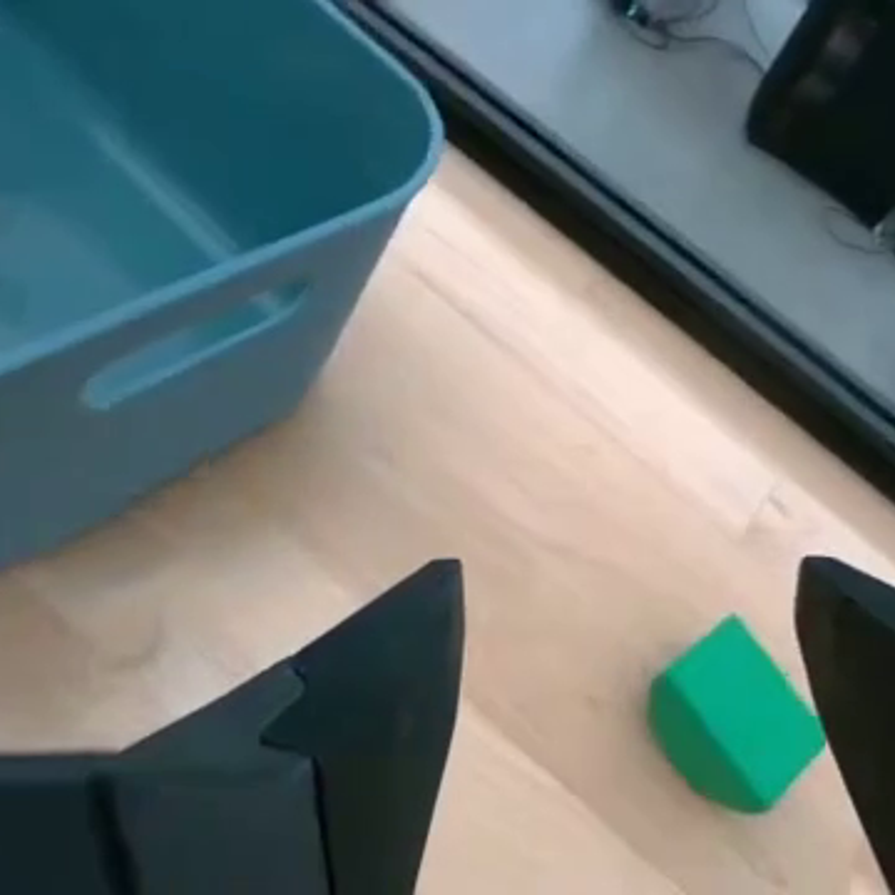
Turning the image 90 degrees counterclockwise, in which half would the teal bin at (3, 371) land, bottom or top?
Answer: Bottom
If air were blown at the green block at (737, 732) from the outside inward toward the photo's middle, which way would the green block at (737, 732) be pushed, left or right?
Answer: Left
